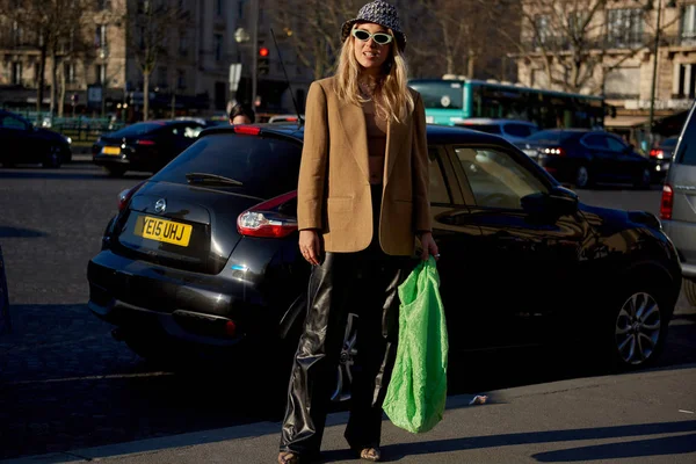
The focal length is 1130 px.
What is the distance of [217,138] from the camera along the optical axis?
20.7ft

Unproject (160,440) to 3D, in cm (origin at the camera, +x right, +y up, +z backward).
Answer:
(-79, -88, -478)

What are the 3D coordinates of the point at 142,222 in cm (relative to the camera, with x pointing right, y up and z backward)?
(-111, 5, -609)

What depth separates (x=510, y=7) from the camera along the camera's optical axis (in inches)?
2418

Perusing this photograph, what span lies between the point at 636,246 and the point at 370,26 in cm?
340

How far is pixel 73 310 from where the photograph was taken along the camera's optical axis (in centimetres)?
871

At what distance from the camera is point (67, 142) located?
30188 millimetres

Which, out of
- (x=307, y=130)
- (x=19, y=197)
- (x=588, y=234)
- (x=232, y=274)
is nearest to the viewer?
(x=307, y=130)

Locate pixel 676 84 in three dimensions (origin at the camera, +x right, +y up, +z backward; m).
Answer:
(22.78, 10.24, -78.12)

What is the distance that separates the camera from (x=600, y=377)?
6.43m

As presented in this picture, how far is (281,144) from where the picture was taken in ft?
19.6

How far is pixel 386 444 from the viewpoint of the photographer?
16.0ft

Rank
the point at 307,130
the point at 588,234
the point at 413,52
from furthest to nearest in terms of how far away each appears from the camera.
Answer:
1. the point at 413,52
2. the point at 588,234
3. the point at 307,130

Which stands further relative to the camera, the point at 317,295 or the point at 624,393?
the point at 624,393

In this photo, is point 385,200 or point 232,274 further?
point 232,274

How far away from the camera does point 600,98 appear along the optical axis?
47438mm

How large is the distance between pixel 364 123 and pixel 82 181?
20208 mm

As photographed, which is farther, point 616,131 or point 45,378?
point 616,131

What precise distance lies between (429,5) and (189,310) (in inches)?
2441

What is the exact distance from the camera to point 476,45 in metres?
69.5

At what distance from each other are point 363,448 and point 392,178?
113 cm

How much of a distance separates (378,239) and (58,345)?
12.3ft

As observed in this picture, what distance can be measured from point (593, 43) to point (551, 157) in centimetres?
3633
